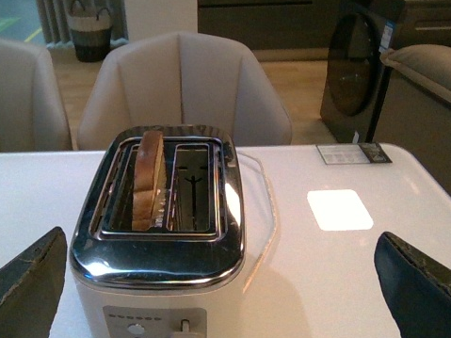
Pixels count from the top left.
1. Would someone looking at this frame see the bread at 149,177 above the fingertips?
yes
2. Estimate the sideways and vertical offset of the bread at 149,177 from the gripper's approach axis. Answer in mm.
left: 45 mm, down: 118 mm
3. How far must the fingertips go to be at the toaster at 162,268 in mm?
about 201 mm
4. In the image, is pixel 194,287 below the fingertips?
yes
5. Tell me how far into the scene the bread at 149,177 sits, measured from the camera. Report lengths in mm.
about 345 mm
